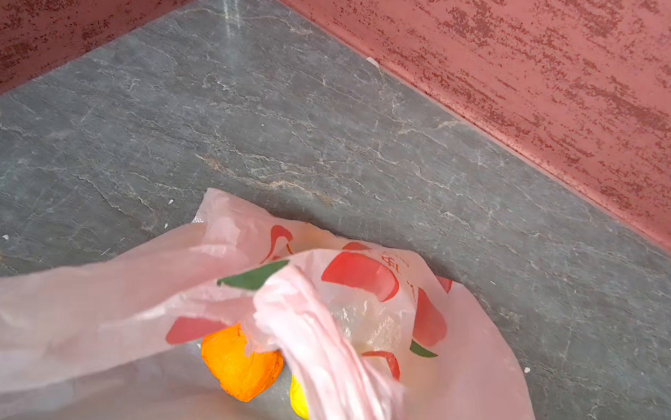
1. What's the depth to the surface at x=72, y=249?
About 0.386m
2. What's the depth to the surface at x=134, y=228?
About 0.405m
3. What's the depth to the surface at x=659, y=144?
About 0.430m
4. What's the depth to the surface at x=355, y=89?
About 0.567m
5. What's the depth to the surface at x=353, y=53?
About 0.614m
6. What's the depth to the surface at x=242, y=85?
About 0.540m
